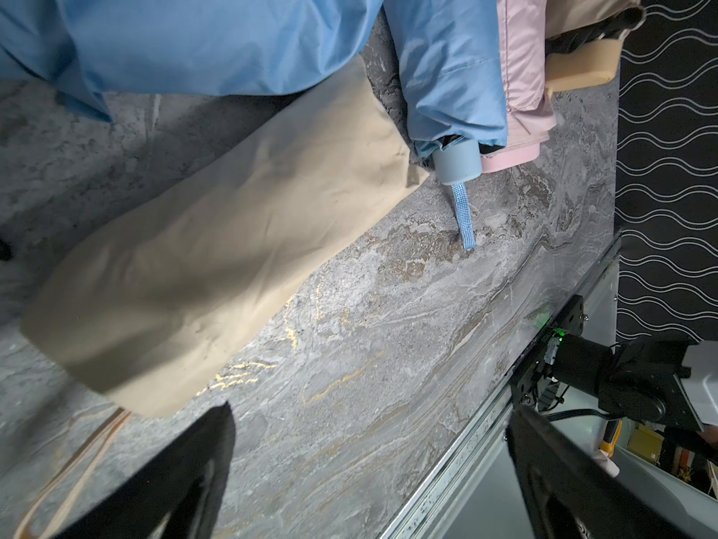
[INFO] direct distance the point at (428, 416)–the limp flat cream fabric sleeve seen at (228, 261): 24 cm
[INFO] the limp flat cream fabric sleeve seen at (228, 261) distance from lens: 12 cm
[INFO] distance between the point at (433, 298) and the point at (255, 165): 18 cm
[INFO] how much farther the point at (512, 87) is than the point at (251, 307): 7 cm
